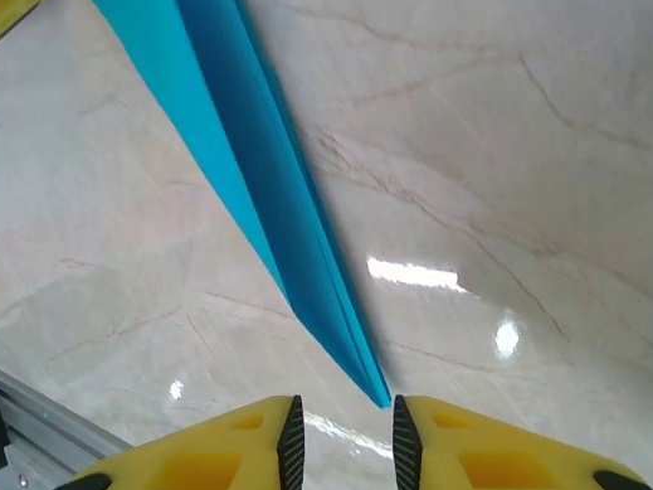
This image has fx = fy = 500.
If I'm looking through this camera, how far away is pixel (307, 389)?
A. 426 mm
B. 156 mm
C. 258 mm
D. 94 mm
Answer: B
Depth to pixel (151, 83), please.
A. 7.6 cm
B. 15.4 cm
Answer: B
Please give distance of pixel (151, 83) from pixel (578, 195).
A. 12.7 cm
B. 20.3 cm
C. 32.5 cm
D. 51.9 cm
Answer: A
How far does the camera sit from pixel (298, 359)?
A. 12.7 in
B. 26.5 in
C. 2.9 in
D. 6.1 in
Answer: D
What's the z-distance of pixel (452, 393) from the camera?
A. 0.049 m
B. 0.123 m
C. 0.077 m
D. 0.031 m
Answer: B
